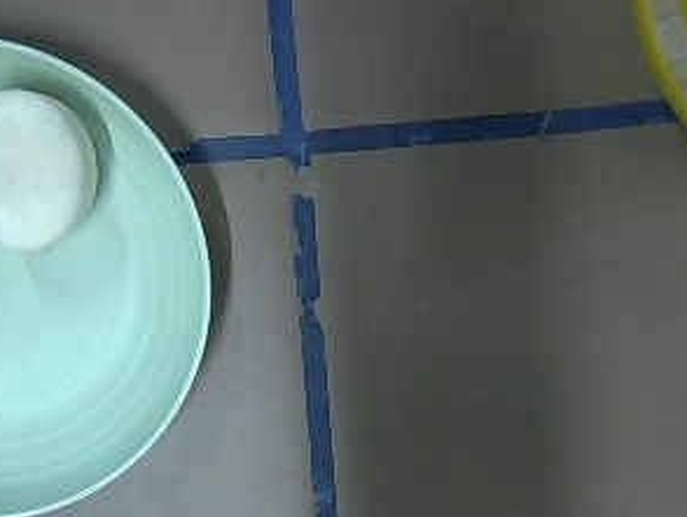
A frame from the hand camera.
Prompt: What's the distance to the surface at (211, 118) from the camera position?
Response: I'd say 456 mm.

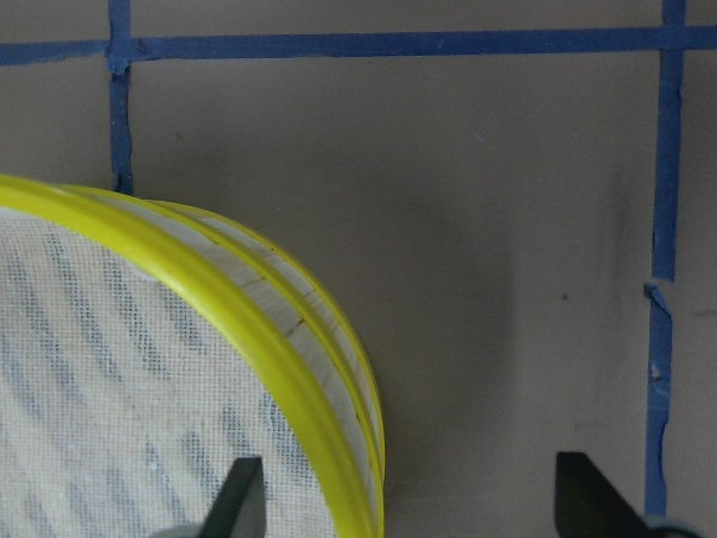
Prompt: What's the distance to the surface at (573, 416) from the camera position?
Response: I'd say 245 mm.

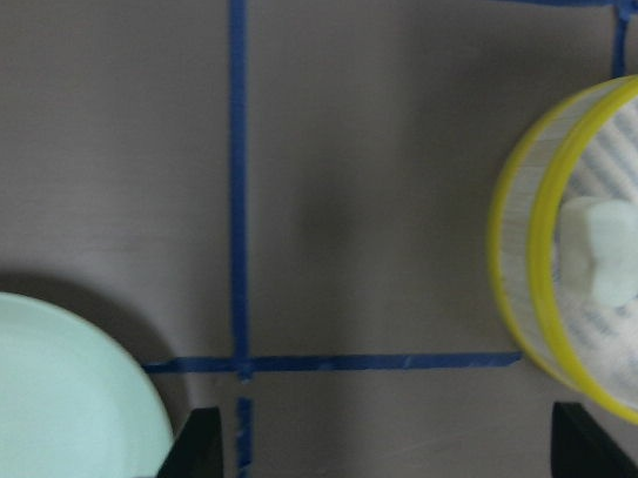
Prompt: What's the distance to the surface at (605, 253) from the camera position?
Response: I'd say 326 mm.

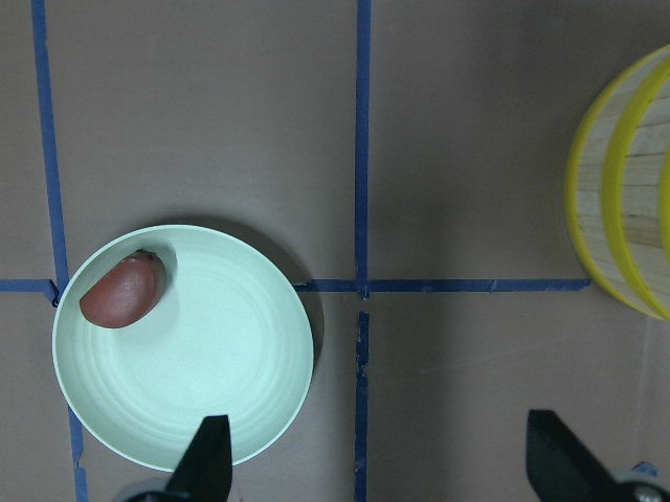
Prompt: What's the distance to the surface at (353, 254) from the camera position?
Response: I'd say 386 mm.

